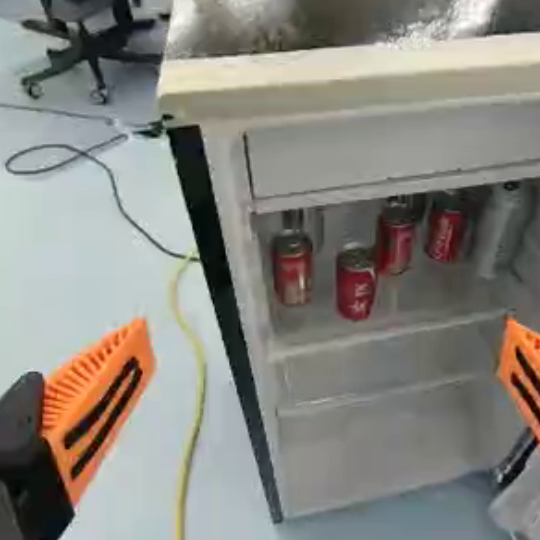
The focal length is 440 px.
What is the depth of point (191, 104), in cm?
25.3
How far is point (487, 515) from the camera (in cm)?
77.8
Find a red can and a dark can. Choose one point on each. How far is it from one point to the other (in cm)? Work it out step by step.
Red can: at (355, 283), depth ~ 57.4 cm
Dark can: at (291, 246), depth ~ 58.9 cm
Offset in the image plane ~ 9.8 cm
Depth offset = 58.9 - 57.4 = 1.5 cm
Distance = sqrt(offset in the image plane**2 + depth offset**2) = sqrt(9.8**2 + 1.5**2) = 9.9 cm
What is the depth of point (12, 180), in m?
1.543
